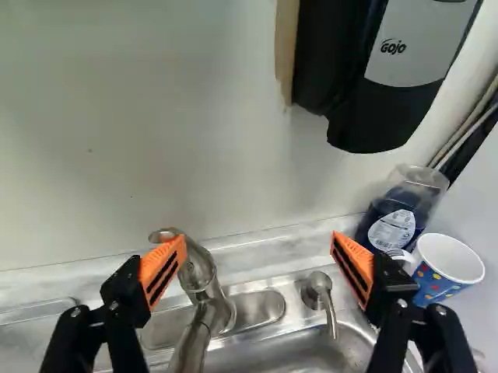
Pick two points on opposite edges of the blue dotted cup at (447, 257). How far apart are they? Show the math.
Physical size ≈ 9.4 cm
Endpoints: (446, 236), (450, 297)
Size in pixels = √((450 - 446)² + (297 - 236)²) = 61 px
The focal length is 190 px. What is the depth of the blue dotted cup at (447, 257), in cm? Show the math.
Depth = focal length · physical size / size in pixels = 190 · 9.4 / 61 = 29.3 cm
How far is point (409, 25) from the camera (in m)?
0.118
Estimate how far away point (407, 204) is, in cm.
29.5
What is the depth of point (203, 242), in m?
0.362
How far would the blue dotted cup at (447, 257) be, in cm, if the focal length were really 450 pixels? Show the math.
Depth = focal length · physical size / size in pixels = 450 · 9.4 / 61 = 69.3 cm
